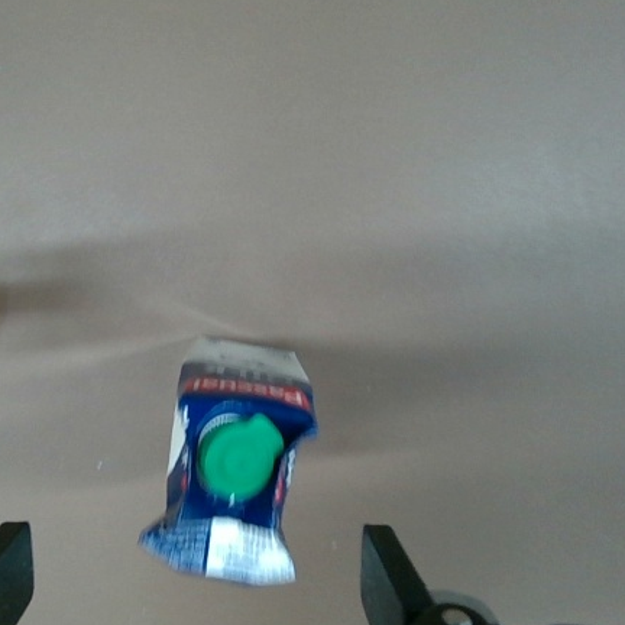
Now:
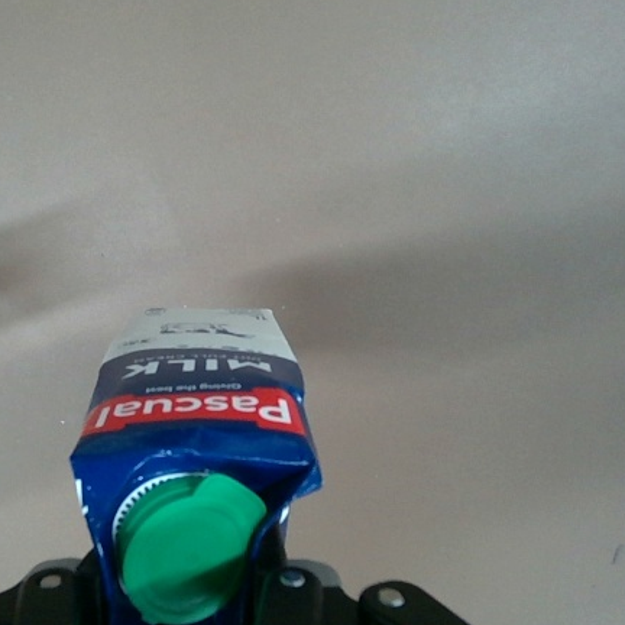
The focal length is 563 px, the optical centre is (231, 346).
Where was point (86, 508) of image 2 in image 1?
moved
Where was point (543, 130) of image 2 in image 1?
out of view
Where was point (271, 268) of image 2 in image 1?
[362, 344]
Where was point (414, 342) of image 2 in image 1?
[491, 449]
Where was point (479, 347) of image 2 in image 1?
[555, 467]
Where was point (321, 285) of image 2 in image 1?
[410, 372]
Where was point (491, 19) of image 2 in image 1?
out of view
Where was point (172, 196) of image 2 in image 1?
[276, 248]
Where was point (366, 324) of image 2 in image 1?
[446, 421]
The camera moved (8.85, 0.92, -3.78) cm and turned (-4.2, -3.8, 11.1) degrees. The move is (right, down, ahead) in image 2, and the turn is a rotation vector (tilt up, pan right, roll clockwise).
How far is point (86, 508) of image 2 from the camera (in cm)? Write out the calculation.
Same point in image 1: it moved, so can't triangulate
Depth ≈ 11.9 cm
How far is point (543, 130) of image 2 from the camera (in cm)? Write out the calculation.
Same point in image 1: out of view, so can't triangulate
Depth ≈ 41.7 cm
